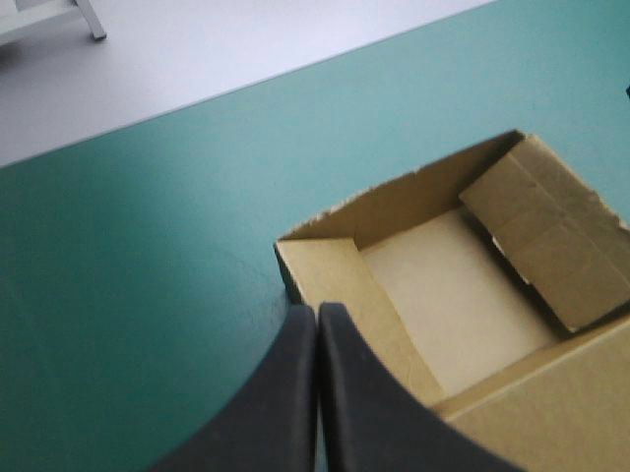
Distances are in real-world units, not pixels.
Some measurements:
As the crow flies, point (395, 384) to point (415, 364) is 16 in.
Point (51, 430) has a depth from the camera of 19 in.
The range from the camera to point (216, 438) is 3 in.
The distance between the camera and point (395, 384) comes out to 3 in.
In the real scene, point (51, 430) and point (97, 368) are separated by 3 in, point to point.
